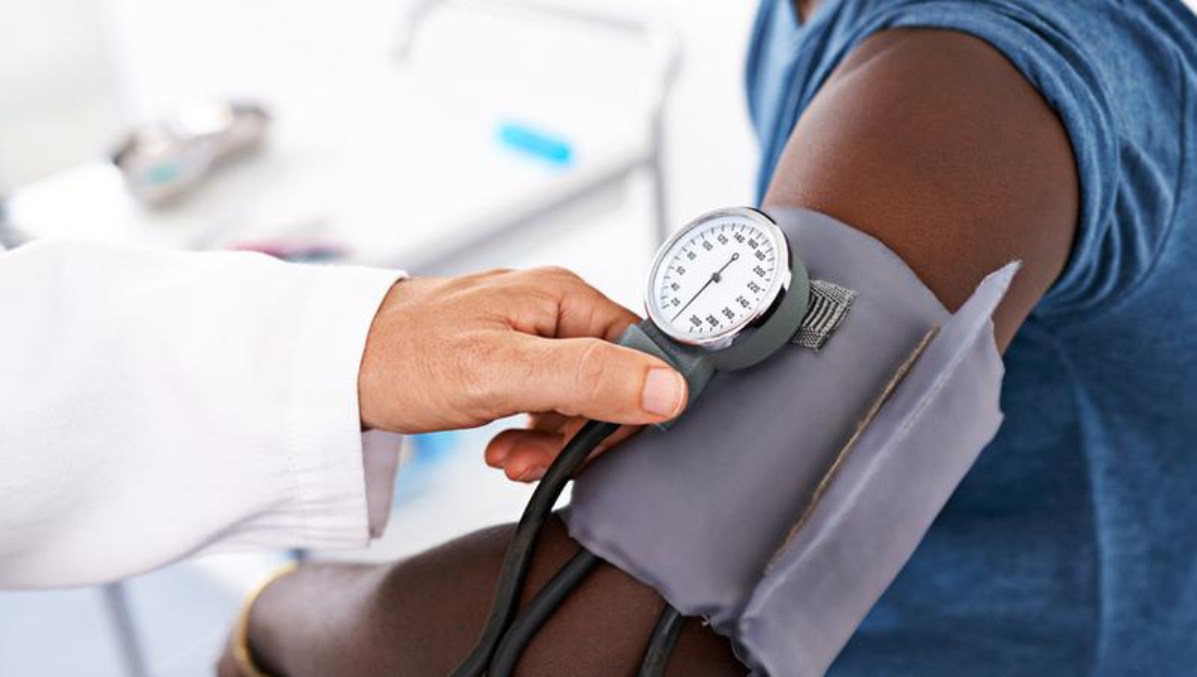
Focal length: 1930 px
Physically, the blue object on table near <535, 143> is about 0.06 m in length.
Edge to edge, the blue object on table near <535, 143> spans 0.02 m.
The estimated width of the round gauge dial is 0.06 m.
